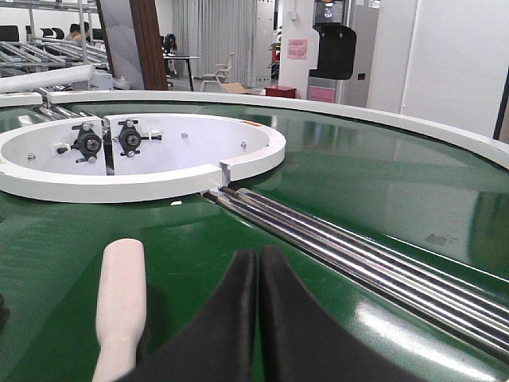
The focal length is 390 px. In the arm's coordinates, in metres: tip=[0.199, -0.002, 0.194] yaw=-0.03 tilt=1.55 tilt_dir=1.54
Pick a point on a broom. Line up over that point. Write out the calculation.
Broom: pixel (121, 294)
Going straight down, the gripper lands at: (254, 275)
Gap right in the image: about -0.101 m
Gap up in the image: about 0.165 m, after correcting for the viewing angle (in raw pixels, the point is below the landing spot)
Image right, in the arm's axes = (cos(yaw), sin(yaw)) = (cos(-0.03), sin(-0.03)) = (1.000, -0.030)
Image up, in the arm's axes = (-sin(yaw), cos(yaw)) = (0.030, 1.000)
Move = gap right * image right + gap up * image up = -0.101 * (1.000, -0.030) + 0.165 * (0.030, 1.000) = (-0.096, 0.168) m
New position = tip + move = (0.199, -0.002) + (-0.096, 0.168) = (0.103, 0.166) m
Distance to move = sqrt((-0.096)^2 + 0.168^2) = 0.193 m
Lined up already (within 0.02 m)? 0.193 >= 0.02, so no
